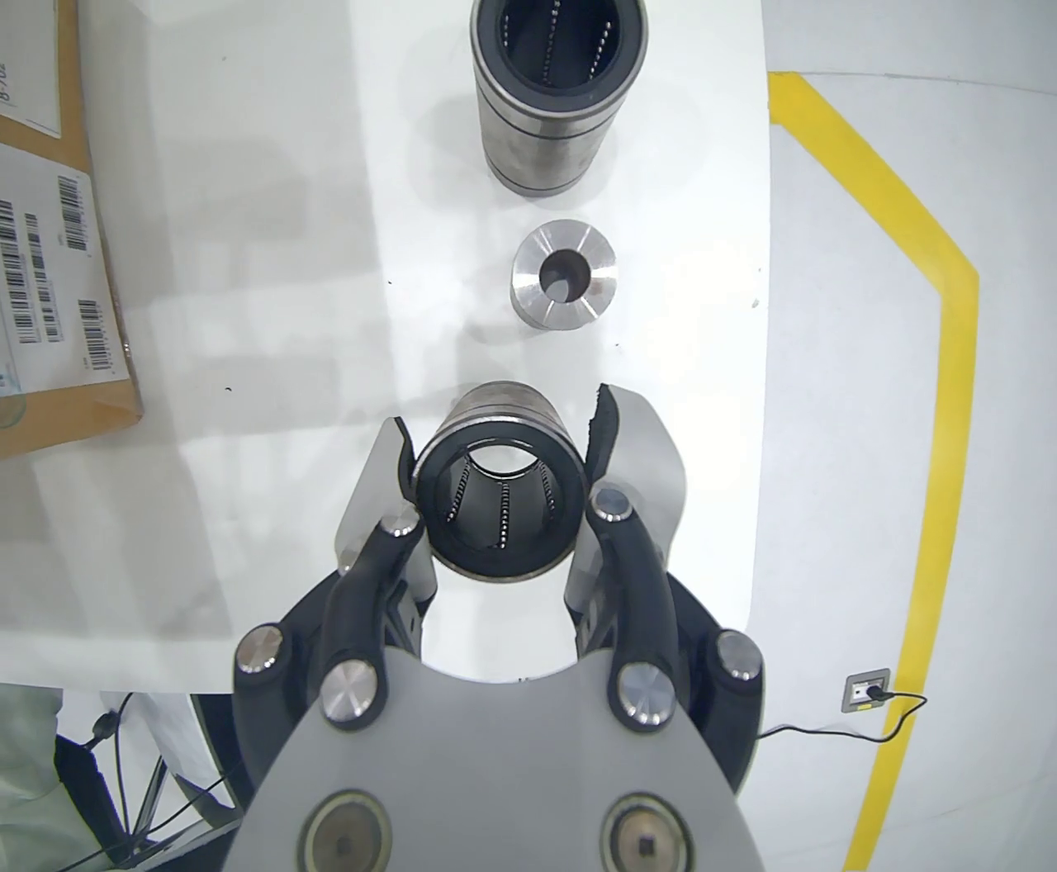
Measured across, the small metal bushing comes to 1.5 inches.
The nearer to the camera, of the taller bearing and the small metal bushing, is the taller bearing.
